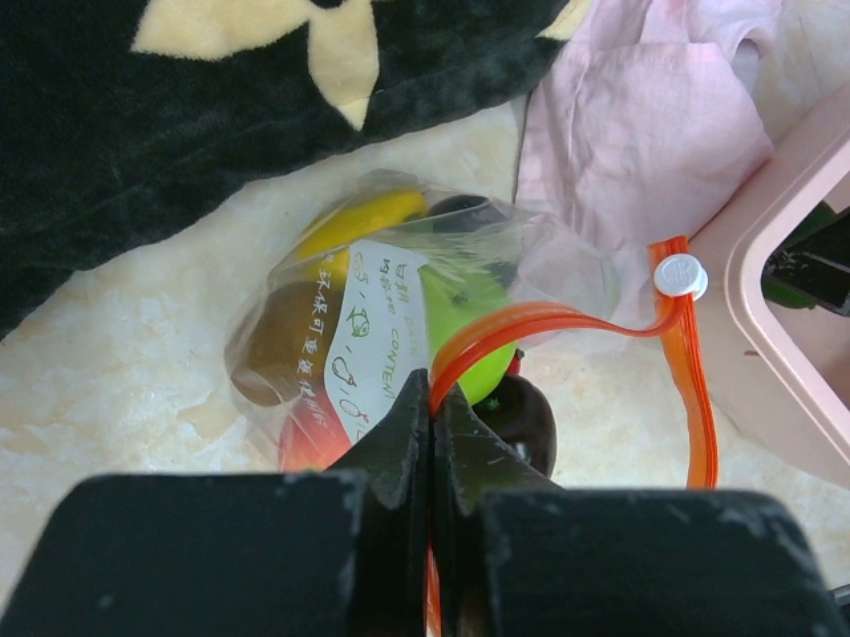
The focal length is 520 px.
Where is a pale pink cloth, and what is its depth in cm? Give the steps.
Location: (644, 132)
Edges: (529, 113), (762, 130)
Size in the image = sqrt((762 - 529)**2 + (130 - 113)**2) = 234 px
Actual size ~ 14.9 cm
Depth = focal length * actual size / size in the image = 520 * 14.9 / 234 = 33.1 cm
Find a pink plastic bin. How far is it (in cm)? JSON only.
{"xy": [777, 361], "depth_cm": 25.1}
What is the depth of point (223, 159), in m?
0.279
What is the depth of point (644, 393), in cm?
39.5
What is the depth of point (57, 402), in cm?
32.7
